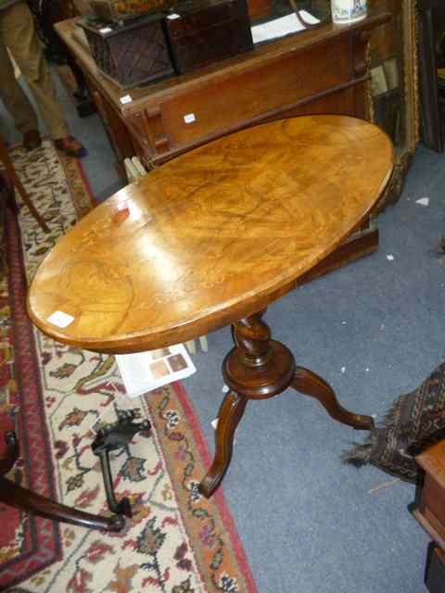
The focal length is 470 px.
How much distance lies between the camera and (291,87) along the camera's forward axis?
5.61 ft

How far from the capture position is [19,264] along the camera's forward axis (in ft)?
9.29

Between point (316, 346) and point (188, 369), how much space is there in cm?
54

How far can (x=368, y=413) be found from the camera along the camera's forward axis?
169 cm

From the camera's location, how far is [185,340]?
939 millimetres

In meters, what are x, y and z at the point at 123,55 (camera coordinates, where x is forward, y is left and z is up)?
(1.49, 0.31, 0.76)

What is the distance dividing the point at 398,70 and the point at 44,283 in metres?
2.17

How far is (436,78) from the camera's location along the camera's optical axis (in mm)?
2512

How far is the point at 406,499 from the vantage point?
1.45m

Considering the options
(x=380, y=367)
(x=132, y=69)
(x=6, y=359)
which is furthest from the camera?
(x=6, y=359)

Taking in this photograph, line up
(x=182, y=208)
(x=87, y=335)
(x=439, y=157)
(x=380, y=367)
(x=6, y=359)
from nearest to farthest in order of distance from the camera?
(x=87, y=335) < (x=182, y=208) < (x=380, y=367) < (x=6, y=359) < (x=439, y=157)

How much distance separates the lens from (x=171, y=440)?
1.77m

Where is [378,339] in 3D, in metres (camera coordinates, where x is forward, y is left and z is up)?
(1.91, -0.63, -0.17)

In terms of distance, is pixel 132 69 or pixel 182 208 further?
pixel 132 69

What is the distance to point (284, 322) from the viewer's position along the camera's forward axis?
208 centimetres

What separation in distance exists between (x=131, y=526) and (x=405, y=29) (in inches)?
98.5

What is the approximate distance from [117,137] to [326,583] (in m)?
2.37

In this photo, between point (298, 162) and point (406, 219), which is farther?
point (406, 219)

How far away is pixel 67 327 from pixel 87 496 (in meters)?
0.98

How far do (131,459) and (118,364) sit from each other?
0.48m

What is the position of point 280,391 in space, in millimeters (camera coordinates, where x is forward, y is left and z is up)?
(1402, -172, -283)

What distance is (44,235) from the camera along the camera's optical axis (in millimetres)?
3006

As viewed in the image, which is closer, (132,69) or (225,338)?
(132,69)
